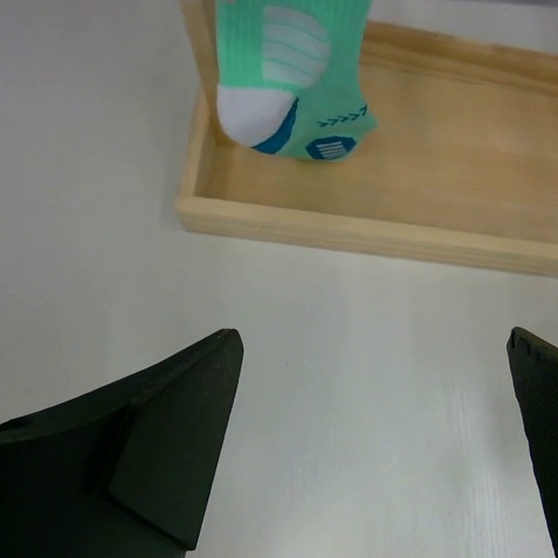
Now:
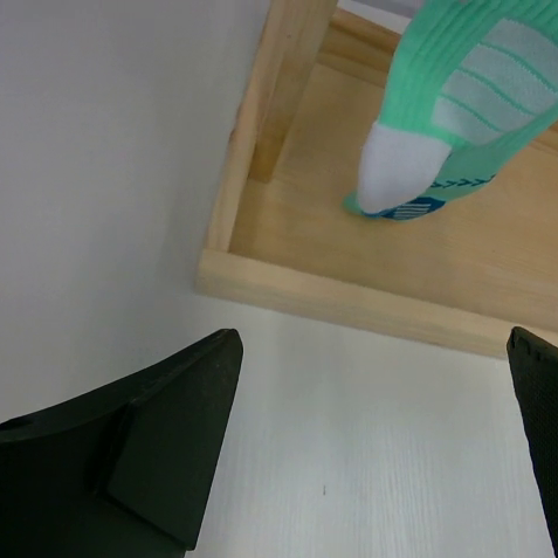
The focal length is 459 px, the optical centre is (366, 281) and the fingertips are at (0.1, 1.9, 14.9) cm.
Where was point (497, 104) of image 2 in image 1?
[300, 57]
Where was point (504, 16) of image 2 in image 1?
[264, 4]
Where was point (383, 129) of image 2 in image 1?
[227, 89]
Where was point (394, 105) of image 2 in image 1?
[229, 72]
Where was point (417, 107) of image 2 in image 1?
[247, 70]
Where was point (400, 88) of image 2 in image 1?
[228, 61]
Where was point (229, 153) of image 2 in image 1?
[194, 112]
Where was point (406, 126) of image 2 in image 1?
[246, 84]
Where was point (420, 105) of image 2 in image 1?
[249, 69]
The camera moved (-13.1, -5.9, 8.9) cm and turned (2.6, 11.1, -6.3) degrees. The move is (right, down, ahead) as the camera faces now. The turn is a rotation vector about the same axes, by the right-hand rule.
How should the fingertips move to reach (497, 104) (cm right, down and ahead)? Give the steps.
Same point in image 1: (300, 57)
Lens distortion: small
Without the rotation = (300, 57) rotated by (-2.6, -11.1, 6.3) degrees = (233, 63)
Disparity in x = 233 − 497 = -264 px
Pixels from centre = 233 − 366 = -133 px
Depth = (focal length × move right − pixels from centre × move ahead) ÷ disparity = (459 × (-13.1) − (-133) × 8.9) ÷ (-264) = (-6012.9 − (-1183.7)) ÷ (-264) = -4829.2 ÷ (-264) = 18.3 cm
Right of the camera = (x − centre x) × depth ÷ focal length = (497 − 366) × 18.3 ÷ 459 = 5.2 cm
Down from the camera = (y − centre y) × depth ÷ focal length = (104 − 281) × 18.3 ÷ 459 = -7.1 cm
From the fingertips = (right, down, depth) − fingertips = (5.2, -7.1, 18.3) − (0.1, 1.9, 14.9) = (5.1, -9.0, 3.4) cm
Between the fingers? no
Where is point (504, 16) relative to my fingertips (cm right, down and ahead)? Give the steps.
Same point in image 1: (264, 4)
Lens distortion: small
Without the rotation = (264, 4) rotated by (-2.6, -11.1, 6.3) degrees = (202, 2)
Disparity in x = 202 − 504 = -302 px
Pixels from centre = 202 − 366 = -164 px
Depth = (focal length × move right − pixels from centre × move ahead) ÷ disparity = (459 × (-13.1) − (-164) × 8.9) ÷ (-302) = (-6012.9 − (-1459.6)) ÷ (-302) = -4553.3 ÷ (-302) = 15.1 cm
Right of the camera = (x − centre x) × depth ÷ focal length = (504 − 366) × 15.1 ÷ 459 = 4.5 cm
Down from the camera = (y − centre y) × depth ÷ focal length = (16 − 281) × 15.1 ÷ 459 = -8.7 cm
From the fingertips = (right, down, depth) − fingertips = (4.5, -8.7, 15.1) − (0.1, 1.9, 14.9) = (4.4, -10.6, 0.2) cm
Between the fingers? no
